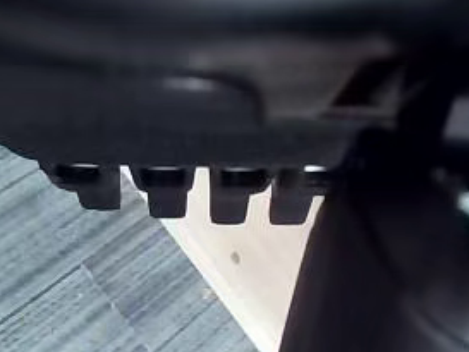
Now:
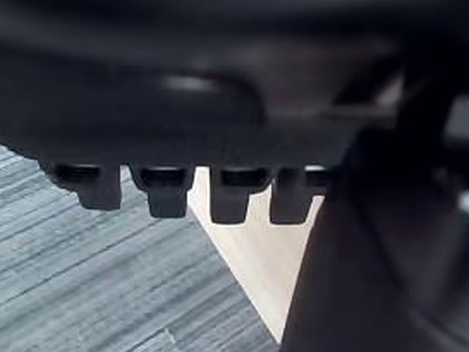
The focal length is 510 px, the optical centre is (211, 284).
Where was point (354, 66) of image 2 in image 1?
on the gripper
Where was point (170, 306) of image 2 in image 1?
[85, 242]
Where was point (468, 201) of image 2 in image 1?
on the gripper
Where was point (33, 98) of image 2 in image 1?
on the gripper
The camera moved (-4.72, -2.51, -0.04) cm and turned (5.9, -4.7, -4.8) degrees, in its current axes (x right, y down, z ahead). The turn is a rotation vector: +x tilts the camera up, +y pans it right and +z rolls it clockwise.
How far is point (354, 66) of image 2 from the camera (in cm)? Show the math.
Match in image 1: it moves with the camera, so can't triangulate
Depth by eye ≈ 4.7 cm
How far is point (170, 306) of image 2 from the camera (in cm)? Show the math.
Match in image 1: (85, 242)
Lens distortion: small
Without the rotation = (85, 242) rotated by (-5.9, 4.7, 4.8) degrees = (131, 286)
Parallax in x = 131 - 170 = -39 px
Pixels from centre = 131 - 211 = -80 px
Depth = (focal length * move right - pixels from centre * move ahead) / parallax = (510 * (-4.72) - (-80) * (-0.04)) / (-39) = (-2407.2 - 3.2) / (-39) = -2410.4 / (-39) = 61.8 cm
